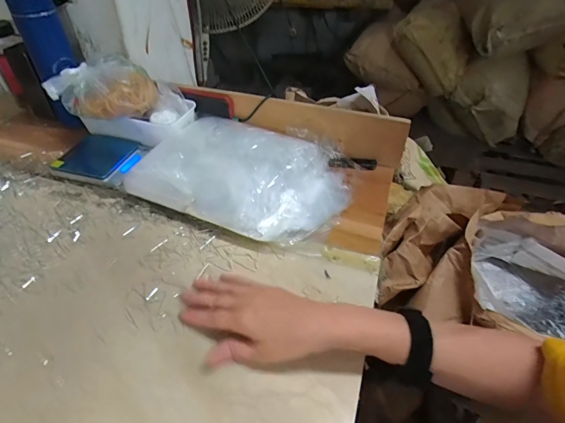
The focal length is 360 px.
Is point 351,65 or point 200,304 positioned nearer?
point 200,304

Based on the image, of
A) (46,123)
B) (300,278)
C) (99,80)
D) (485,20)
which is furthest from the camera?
(485,20)

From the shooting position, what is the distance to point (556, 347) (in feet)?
1.002

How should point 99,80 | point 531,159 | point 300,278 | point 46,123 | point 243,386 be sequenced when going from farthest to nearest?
point 531,159
point 46,123
point 99,80
point 300,278
point 243,386

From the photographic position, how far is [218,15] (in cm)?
101.4

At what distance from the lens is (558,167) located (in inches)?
59.08

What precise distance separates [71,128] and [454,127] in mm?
1588

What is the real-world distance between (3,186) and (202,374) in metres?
0.433

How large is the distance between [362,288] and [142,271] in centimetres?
26.6

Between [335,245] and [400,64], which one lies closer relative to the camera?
[335,245]

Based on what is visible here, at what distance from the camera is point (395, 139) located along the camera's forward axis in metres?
0.562

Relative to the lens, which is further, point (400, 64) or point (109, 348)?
point (400, 64)

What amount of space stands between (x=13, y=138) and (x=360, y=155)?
1.968 ft

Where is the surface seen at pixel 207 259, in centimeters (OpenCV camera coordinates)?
(-9.4, 6.0, 45.5)

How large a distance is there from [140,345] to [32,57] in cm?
50.7

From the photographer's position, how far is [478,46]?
1.313 metres

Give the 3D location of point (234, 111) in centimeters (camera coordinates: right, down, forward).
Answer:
(-8.1, -16.9, 61.3)

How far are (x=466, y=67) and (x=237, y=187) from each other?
49.54 inches

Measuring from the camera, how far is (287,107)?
0.593 m

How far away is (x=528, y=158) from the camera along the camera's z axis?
1.585 metres

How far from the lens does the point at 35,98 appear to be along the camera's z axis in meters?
0.664

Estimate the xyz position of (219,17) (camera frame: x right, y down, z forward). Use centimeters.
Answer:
(-17.9, -55.0, 102.4)

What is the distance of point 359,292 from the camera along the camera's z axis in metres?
0.430
